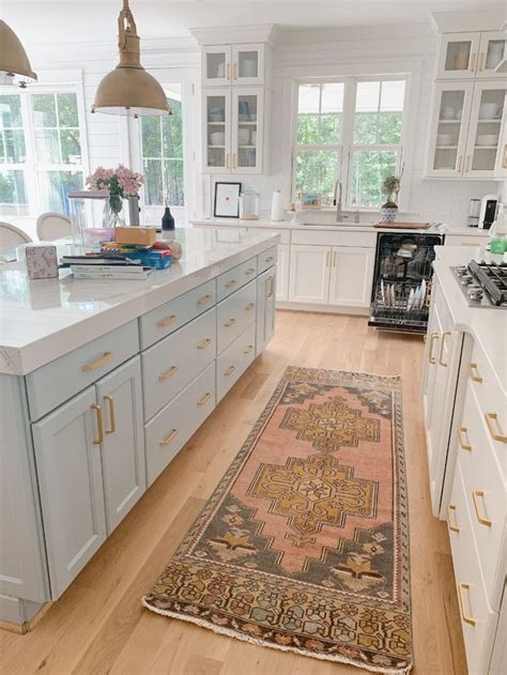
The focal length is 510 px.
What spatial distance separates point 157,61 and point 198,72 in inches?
18.3

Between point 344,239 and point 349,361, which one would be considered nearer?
point 349,361

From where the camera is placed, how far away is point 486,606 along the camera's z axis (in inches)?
45.5

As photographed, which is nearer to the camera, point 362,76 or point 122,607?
point 122,607

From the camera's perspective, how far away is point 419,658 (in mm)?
1444

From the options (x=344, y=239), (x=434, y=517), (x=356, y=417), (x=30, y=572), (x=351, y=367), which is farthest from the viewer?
(x=344, y=239)

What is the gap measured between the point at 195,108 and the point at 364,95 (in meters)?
1.75

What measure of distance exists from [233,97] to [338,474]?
396 centimetres

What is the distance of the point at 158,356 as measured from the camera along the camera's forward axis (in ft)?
6.40

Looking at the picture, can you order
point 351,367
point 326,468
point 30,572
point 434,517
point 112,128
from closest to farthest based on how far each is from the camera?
1. point 30,572
2. point 434,517
3. point 326,468
4. point 351,367
5. point 112,128

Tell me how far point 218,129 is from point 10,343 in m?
4.43

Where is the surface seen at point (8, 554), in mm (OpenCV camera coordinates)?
(-687, 608, 1425)

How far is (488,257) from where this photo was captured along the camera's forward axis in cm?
283

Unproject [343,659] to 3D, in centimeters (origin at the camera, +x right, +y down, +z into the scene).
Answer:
(25, 91, 143)

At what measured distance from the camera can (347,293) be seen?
489 cm

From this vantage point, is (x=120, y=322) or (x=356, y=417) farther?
(x=356, y=417)

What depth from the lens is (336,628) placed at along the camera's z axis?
1530 mm

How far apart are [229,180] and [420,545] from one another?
4.41 m

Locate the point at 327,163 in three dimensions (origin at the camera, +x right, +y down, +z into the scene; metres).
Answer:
(0.77, -1.80, 5.26)

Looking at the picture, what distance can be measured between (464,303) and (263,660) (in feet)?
4.44

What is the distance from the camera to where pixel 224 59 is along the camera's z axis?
486cm

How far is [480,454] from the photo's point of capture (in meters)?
1.37

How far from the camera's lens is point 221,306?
8.75ft
